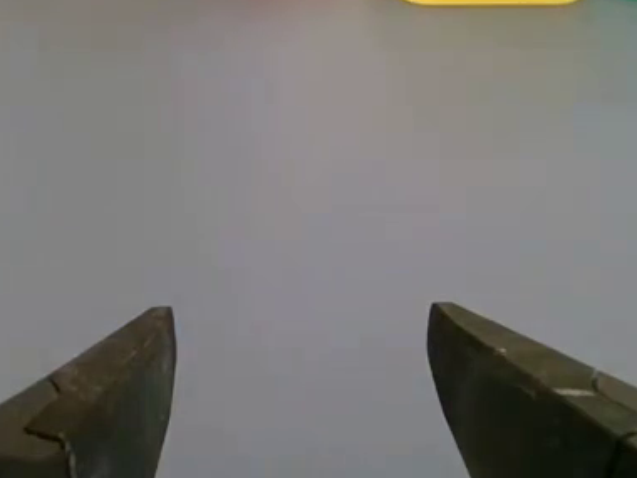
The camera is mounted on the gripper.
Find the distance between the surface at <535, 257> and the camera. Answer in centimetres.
About 21.7 centimetres from the camera.
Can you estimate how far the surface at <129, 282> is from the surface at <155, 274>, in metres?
Approximately 0.009 metres.
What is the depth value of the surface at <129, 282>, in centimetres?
About 18.6 centimetres from the camera.
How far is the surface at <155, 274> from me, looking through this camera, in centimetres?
Roughly 19.0 centimetres.
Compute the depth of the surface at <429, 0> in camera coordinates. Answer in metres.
Looks like 0.311 metres.
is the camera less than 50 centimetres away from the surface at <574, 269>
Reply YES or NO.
YES
